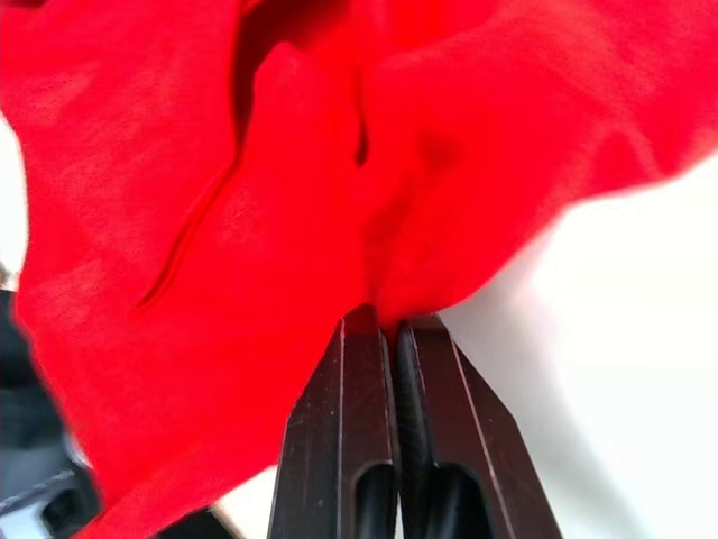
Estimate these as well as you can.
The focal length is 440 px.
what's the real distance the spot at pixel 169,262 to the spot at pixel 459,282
87 millimetres

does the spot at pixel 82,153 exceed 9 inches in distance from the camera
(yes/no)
no

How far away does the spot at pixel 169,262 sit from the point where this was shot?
127 millimetres

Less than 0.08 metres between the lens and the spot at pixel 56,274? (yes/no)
no

